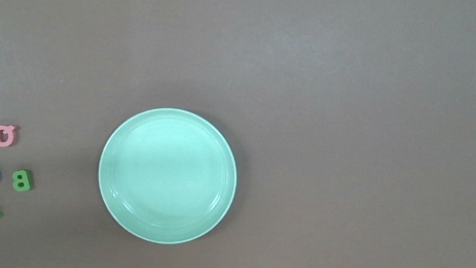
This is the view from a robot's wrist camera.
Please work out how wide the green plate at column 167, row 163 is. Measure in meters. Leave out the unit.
0.196
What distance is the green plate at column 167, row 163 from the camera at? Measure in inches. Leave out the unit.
23.2
